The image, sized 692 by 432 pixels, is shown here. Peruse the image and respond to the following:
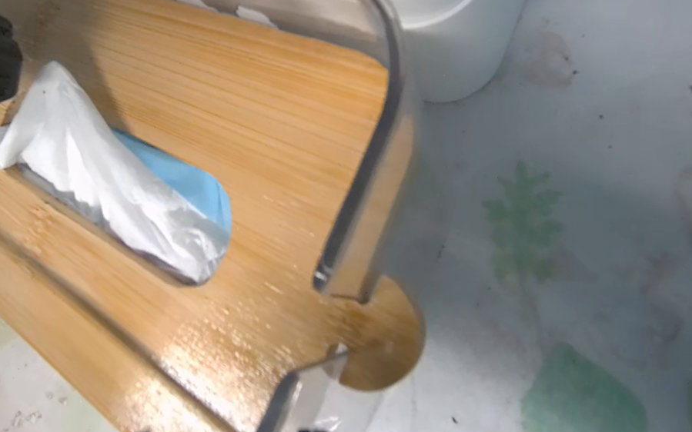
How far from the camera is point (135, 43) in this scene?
0.475 feet

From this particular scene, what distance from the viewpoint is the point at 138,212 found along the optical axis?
0.14 metres

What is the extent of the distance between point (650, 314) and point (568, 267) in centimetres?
2.2

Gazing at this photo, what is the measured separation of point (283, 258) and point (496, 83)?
11.0 centimetres

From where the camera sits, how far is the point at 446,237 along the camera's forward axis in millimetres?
193

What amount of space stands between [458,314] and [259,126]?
0.10 metres

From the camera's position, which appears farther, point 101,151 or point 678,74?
point 678,74

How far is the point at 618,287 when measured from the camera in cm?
17.9

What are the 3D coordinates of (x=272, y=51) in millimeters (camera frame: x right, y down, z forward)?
(-20, -40, 133)

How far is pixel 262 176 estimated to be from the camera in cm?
13.0

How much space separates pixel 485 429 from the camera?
7.20 inches

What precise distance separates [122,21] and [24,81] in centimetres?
4.4

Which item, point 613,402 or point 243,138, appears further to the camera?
point 613,402

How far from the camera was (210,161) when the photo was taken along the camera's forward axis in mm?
134

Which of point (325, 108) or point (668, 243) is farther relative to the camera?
point (668, 243)

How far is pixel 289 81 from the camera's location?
0.429 feet

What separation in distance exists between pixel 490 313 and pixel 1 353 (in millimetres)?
231

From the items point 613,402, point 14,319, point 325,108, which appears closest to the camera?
point 325,108

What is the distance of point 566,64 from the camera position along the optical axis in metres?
0.19

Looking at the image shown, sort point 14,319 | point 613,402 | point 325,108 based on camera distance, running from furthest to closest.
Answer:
point 613,402
point 14,319
point 325,108

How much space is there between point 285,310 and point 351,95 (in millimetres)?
50

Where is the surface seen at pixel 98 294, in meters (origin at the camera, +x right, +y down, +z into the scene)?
(-0.071, 0.022, 0.140)

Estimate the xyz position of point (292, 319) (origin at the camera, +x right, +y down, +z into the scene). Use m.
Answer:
(-0.014, 0.022, 0.124)
